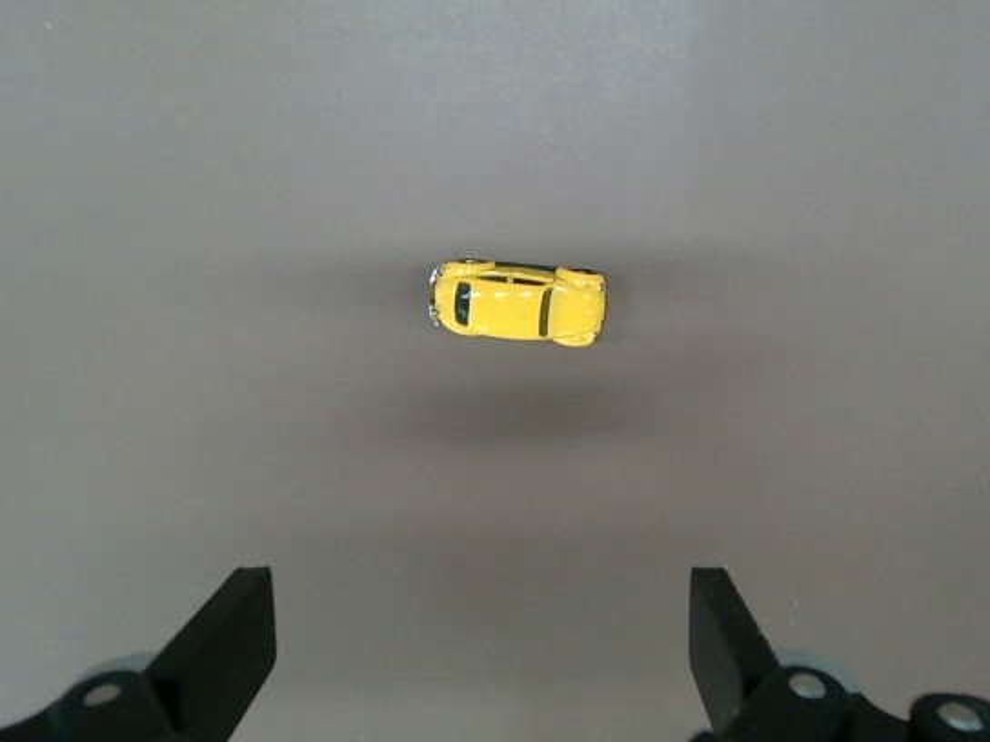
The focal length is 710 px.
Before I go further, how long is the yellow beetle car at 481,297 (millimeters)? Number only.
107
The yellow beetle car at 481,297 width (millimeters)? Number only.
45
